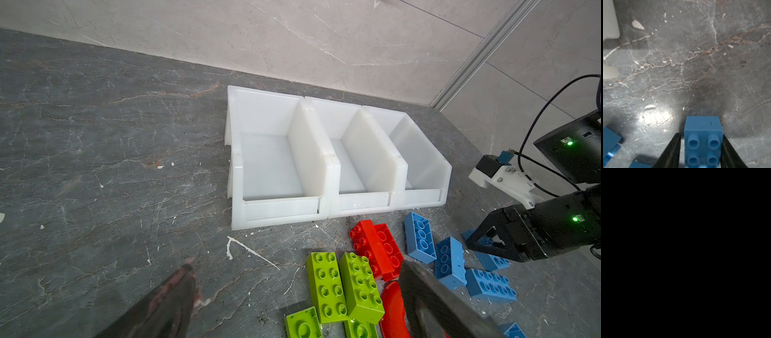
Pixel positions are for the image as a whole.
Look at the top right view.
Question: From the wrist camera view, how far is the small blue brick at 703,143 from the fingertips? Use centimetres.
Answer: Approx. 2 cm

